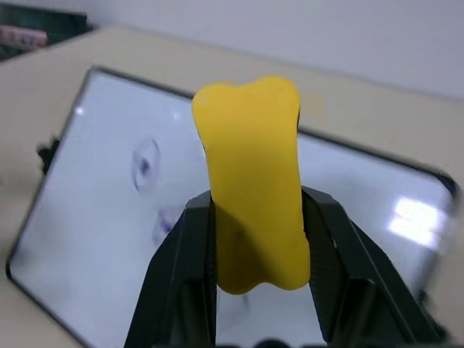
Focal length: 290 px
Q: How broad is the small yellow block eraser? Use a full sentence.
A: A grasp on the small yellow block eraser requires a jaw opening of about 2.6 centimetres.
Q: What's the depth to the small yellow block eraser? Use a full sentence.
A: The estimated depth of the small yellow block eraser from the camera is 8.3 centimetres.
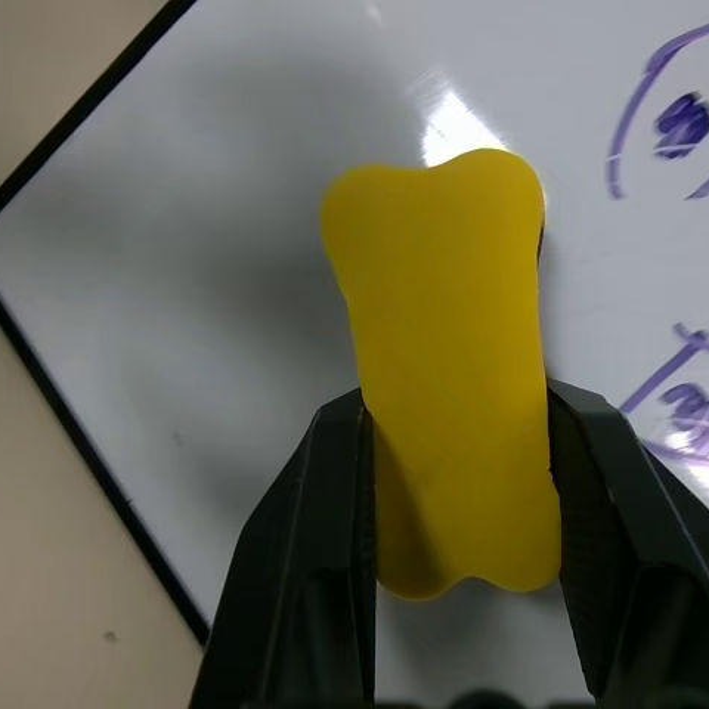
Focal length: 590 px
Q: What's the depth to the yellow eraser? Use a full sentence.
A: The estimated depth of the yellow eraser from the camera is 8.4 centimetres.
